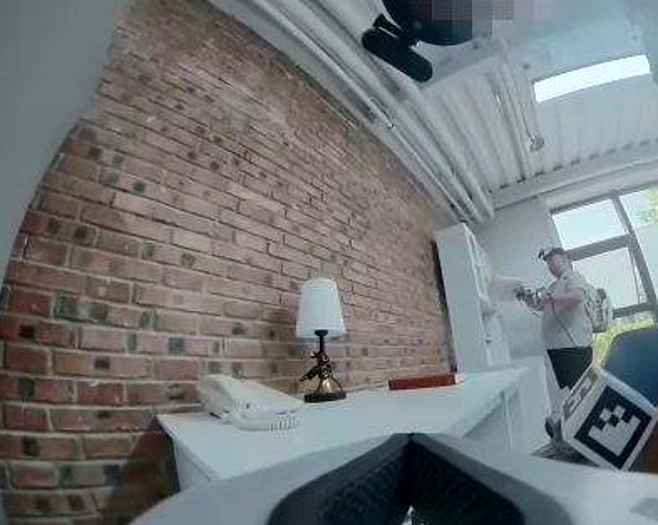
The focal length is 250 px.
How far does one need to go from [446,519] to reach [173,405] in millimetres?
709

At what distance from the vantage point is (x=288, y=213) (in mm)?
1120

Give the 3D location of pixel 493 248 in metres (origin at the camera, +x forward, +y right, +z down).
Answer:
(3.252, 2.384, -0.298)

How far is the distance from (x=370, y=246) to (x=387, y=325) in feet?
1.568

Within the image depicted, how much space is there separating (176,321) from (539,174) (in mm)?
4616

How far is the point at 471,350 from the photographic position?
1.730 m

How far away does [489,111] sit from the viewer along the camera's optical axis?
2.432 metres

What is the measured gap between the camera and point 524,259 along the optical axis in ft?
9.524

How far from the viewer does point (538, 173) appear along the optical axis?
10.218 feet

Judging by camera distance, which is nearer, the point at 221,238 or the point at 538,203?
the point at 221,238

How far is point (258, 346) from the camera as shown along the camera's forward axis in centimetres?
79.3

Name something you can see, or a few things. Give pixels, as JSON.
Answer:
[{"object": "white phone", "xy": [248, 398]}]

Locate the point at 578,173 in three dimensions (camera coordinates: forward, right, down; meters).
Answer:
(2.632, 3.572, -1.605)

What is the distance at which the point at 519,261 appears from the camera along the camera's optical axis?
2.938 m

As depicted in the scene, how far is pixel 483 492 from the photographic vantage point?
44mm

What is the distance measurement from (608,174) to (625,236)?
102.8cm

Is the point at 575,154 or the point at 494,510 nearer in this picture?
the point at 494,510
